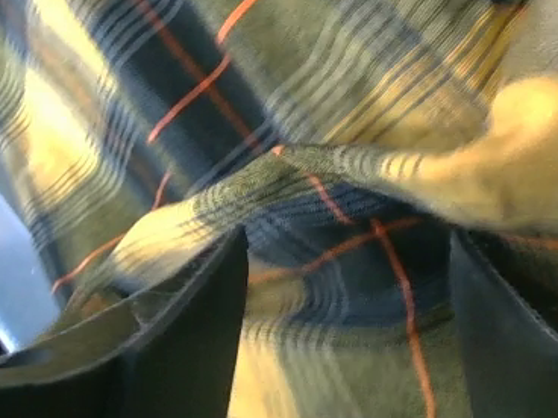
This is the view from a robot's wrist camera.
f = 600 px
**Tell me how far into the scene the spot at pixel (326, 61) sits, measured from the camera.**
Roughly 12.9 centimeters.

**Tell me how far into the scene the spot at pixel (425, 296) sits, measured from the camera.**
Roughly 14.8 centimeters.

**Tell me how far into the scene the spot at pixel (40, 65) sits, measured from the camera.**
Roughly 27.5 centimeters.

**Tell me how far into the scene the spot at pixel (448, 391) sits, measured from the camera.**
Roughly 15.4 centimeters.

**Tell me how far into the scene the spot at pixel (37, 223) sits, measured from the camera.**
Roughly 31.3 centimeters.

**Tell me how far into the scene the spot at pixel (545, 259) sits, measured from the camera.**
Roughly 11.1 centimeters.

